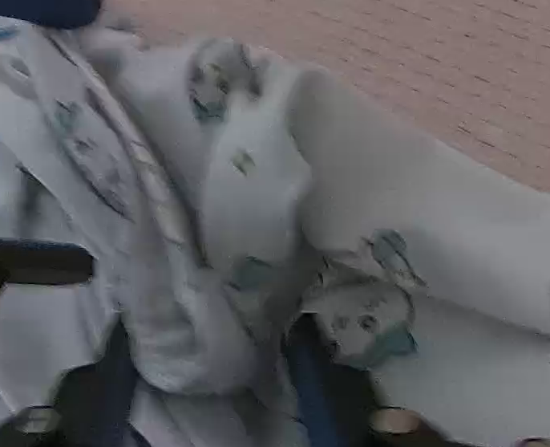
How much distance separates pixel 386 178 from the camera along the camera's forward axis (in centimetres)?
11.7

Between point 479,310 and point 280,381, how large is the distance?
5.2 cm

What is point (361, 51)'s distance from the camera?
166 mm

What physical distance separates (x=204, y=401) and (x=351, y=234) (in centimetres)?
5.3

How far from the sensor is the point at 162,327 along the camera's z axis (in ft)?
0.350

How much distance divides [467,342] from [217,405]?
63 millimetres

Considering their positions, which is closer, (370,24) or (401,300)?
(401,300)

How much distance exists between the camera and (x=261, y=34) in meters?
0.176

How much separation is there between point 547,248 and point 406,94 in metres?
0.072

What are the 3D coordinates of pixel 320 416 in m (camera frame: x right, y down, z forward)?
(0.009, 0.038, 0.092)

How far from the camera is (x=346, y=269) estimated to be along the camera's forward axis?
0.122 meters

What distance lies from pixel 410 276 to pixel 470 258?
0.015 metres

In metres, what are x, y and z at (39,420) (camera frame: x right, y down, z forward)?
(-0.043, 0.038, 0.080)

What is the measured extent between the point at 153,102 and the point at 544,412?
0.405 ft

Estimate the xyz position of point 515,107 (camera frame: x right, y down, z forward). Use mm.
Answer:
(81, -37, 148)

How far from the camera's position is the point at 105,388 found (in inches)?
3.60

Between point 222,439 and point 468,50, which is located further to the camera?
point 468,50

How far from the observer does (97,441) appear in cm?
7.8

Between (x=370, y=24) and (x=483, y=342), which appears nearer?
(x=483, y=342)

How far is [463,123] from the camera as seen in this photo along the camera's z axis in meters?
0.151

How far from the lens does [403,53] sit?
0.532 ft
